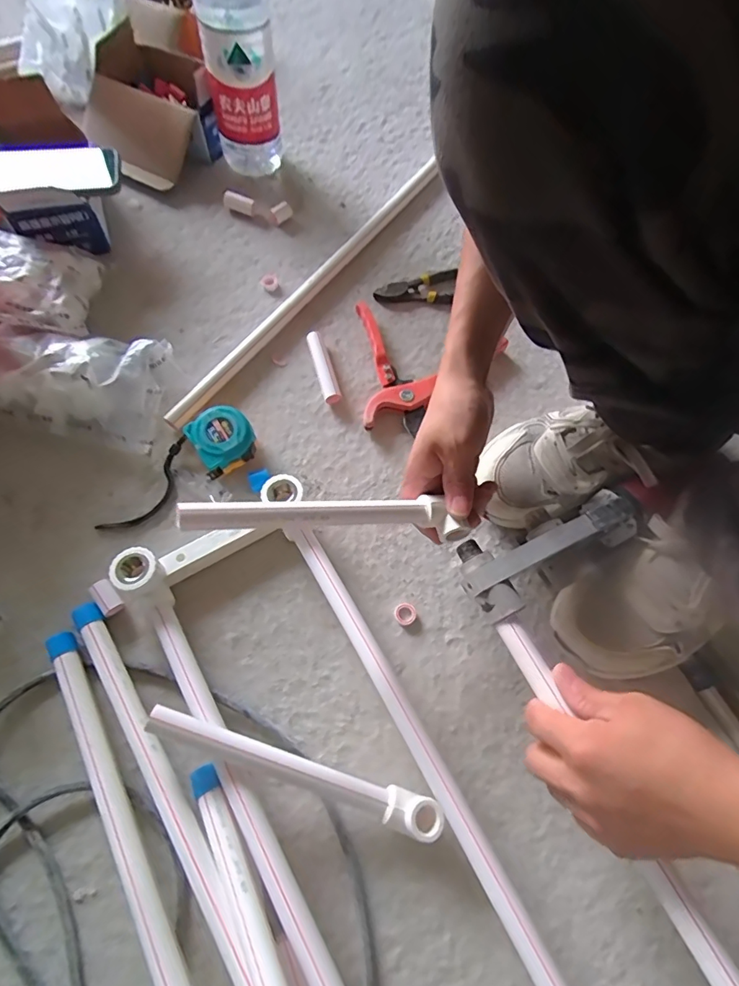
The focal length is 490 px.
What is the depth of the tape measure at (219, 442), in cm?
52.2
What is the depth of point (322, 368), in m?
0.562
